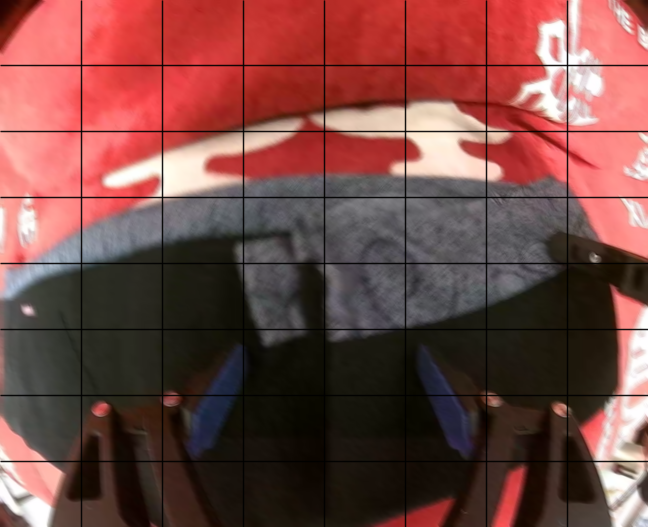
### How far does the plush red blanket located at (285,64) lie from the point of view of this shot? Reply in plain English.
5.0 in.

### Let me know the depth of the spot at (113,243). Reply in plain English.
Roughly 4.9 in.

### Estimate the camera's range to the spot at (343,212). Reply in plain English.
Maybe 5.3 in.

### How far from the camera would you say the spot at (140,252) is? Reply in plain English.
Close to 5.0 in.

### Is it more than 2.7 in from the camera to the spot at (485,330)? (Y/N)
Y

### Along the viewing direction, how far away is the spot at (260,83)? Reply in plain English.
Estimated at 5.4 in.

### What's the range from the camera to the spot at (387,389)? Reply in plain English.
It's 4.3 in away.

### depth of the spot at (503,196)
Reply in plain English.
I'd say 5.5 in.

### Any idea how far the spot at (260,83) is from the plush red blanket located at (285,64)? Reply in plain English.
I'd say 0.8 in.

